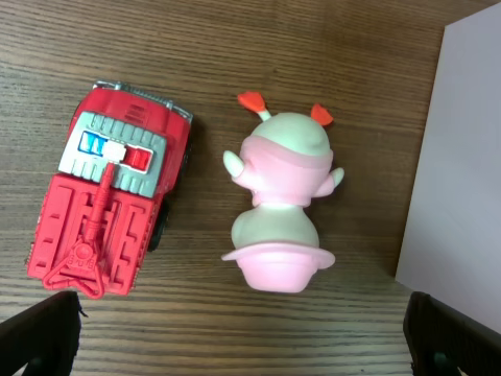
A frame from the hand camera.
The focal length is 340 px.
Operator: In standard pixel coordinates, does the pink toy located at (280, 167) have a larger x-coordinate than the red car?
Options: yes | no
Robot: yes
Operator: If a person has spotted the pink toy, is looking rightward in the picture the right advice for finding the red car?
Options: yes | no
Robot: no
